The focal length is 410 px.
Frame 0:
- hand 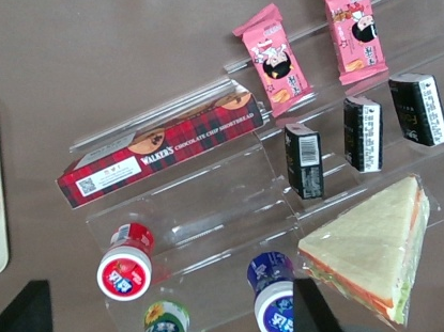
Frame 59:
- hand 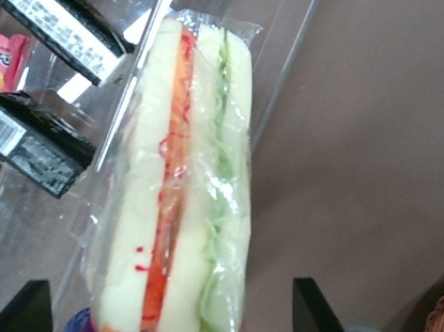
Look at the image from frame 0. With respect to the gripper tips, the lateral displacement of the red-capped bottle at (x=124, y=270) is 7.0 cm left.
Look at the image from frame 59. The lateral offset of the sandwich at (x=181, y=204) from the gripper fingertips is 0.3 cm right.
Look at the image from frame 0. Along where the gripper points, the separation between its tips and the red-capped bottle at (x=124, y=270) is 25.4 cm.
